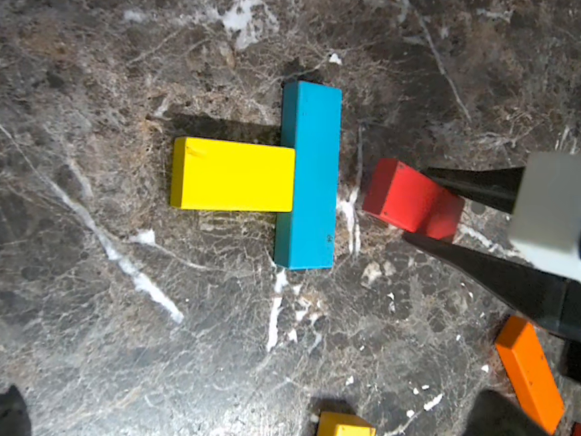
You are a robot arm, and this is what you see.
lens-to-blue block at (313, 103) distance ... 9.2 inches
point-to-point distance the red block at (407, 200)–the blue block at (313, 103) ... 2.7 inches
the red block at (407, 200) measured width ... 1.2 inches
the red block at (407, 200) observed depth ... 9.4 inches
